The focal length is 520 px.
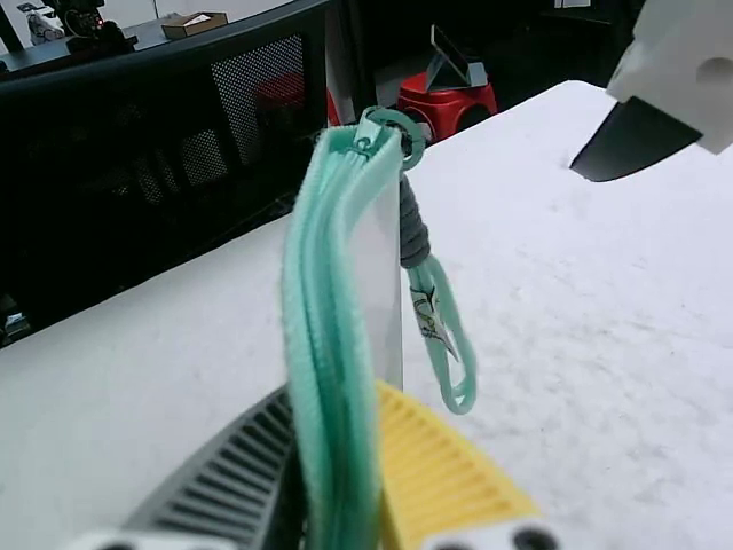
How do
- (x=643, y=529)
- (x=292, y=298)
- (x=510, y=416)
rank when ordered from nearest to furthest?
(x=292, y=298)
(x=643, y=529)
(x=510, y=416)

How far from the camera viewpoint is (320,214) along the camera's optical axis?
0.120 meters

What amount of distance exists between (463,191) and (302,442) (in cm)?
46.8

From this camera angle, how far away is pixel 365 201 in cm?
12.8

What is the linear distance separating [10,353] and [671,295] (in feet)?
1.752

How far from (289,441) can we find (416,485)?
0.026 m

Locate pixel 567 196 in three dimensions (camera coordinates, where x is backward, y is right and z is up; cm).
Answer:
(-49.9, 19.3, 7.7)

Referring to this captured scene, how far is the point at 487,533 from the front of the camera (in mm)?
74

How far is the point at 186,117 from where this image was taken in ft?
1.804

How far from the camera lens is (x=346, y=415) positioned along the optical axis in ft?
0.336

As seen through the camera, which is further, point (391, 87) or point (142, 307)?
point (391, 87)

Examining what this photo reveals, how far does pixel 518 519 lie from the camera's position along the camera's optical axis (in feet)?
0.257

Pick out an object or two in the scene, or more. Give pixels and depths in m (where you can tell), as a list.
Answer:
- slider (379, 123)
- zipper (332, 288): 0.111 m
- dark mesh panel (172, 149)

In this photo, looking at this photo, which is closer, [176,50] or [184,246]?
[176,50]

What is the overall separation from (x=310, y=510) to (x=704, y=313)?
35.5 centimetres

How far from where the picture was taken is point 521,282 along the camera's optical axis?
16.18 inches

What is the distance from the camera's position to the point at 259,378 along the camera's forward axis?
1.236 feet

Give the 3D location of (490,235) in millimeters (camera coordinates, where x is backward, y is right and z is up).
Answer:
(-468, 112, 37)
